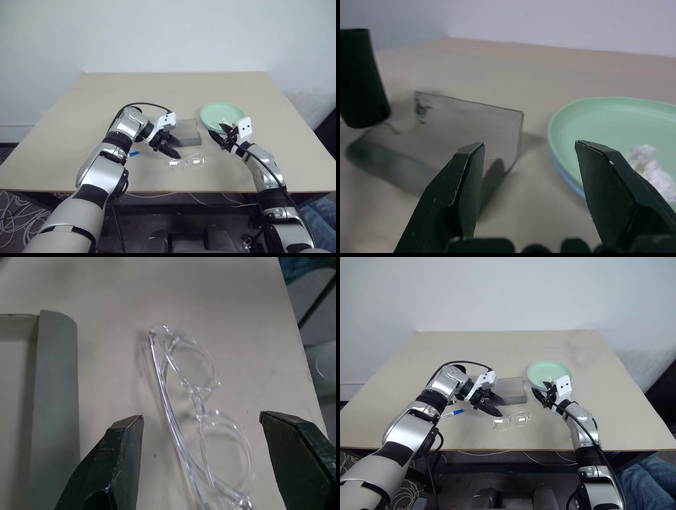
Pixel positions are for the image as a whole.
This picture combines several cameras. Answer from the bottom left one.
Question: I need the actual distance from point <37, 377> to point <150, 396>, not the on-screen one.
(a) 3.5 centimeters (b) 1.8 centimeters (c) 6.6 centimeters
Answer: c

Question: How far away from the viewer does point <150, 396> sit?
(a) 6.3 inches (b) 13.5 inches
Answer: a

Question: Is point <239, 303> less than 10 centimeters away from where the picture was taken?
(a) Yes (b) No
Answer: b

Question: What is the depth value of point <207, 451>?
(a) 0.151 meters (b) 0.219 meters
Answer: a

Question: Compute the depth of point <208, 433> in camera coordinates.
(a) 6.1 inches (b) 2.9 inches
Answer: a

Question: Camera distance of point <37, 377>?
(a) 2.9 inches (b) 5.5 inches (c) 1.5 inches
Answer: b

